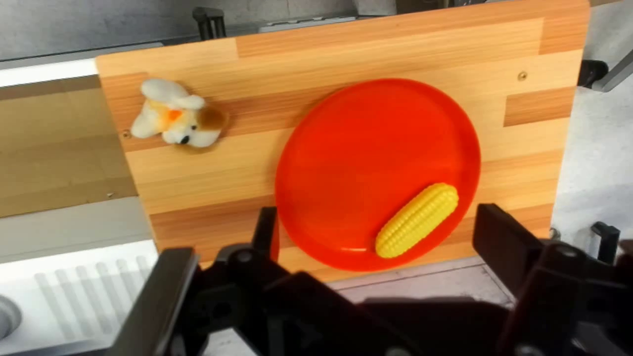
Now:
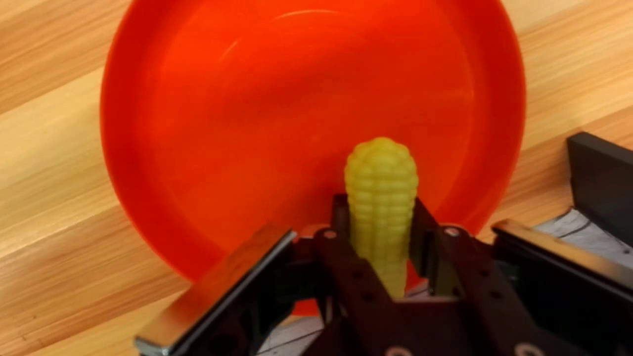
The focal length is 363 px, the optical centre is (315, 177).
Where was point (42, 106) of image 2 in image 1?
[257, 137]
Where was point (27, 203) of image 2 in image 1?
[224, 183]
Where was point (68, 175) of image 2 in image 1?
[252, 174]
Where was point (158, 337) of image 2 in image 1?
on the gripper
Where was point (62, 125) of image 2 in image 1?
[262, 149]
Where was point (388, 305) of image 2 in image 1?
on the gripper
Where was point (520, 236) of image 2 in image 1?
on the gripper
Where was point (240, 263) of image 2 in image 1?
on the gripper
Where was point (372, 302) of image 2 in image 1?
on the gripper
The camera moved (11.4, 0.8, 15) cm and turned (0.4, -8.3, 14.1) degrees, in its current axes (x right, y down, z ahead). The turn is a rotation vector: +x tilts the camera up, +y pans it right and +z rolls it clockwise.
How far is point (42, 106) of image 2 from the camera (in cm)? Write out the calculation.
Same point in image 1: (257, 137)
Lens distortion: small
Without the rotation = (257, 137) rotated by (-0.4, 8.3, -14.1) degrees = (302, 149)
Disparity in x = 302 - 42 = 260 px
Pixels from centre = 302 - 315 = -13 px
Depth = (focal length · move right - pixels from centre · move ahead) / disparity = (363 · 11.4 - (-13) · 15) / 260 = (4138.2 - (-195)) / 260 = 4333.2 / 260 = 16.7 cm
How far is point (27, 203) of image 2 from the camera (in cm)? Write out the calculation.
Same point in image 1: (224, 183)
Lens distortion: small
Without the rotation = (224, 183) rotated by (-0.4, 8.3, -14.1) degrees = (282, 200)
Disparity in x = 282 - 27 = 255 px
Pixels from centre = 282 - 315 = -33 px
Depth = (focal length · move right - pixels from centre · move ahead) / disparity = (363 · 11.4 - (-33) · 15) / 255 = (4138.2 - (-495)) / 255 = 4633.2 / 255 = 18.2 cm
